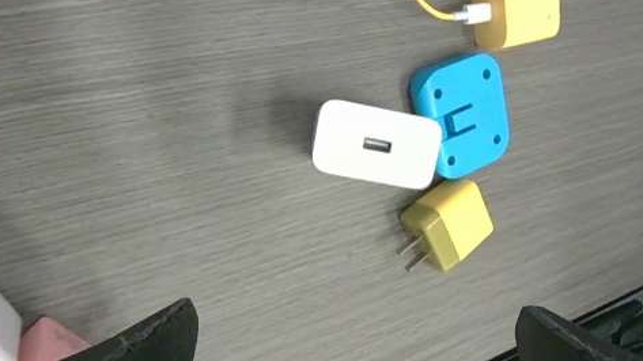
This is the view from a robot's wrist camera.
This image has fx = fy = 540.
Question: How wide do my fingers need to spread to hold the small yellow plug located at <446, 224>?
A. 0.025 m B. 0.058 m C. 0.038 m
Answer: B.

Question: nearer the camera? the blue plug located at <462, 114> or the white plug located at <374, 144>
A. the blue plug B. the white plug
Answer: B.

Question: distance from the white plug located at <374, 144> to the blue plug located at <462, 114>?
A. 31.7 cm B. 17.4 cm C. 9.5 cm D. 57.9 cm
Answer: C.

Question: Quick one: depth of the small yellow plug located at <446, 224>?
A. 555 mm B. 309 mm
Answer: B.

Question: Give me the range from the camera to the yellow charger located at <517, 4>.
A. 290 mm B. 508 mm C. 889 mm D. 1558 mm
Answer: A.

